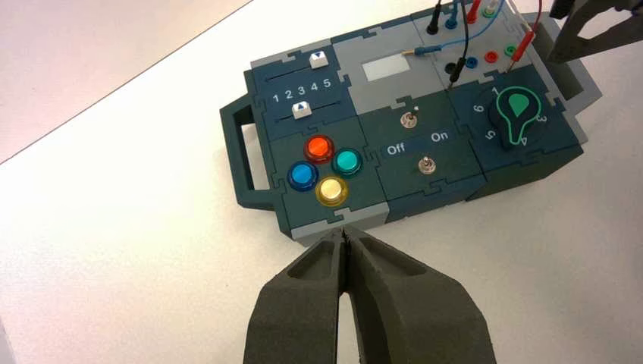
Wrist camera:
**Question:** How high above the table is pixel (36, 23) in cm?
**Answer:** about 13 cm

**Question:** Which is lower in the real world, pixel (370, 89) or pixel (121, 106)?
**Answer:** pixel (121, 106)

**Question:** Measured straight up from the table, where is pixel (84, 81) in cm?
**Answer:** about 4 cm

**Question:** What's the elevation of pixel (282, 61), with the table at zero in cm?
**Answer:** about 8 cm

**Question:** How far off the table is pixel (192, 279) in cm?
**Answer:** about 0 cm

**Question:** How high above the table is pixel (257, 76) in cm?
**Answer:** about 8 cm

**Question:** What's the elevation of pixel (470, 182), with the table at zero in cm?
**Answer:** about 9 cm

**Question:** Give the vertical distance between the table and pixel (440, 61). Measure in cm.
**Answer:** about 9 cm

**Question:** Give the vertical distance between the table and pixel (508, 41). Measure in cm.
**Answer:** about 9 cm

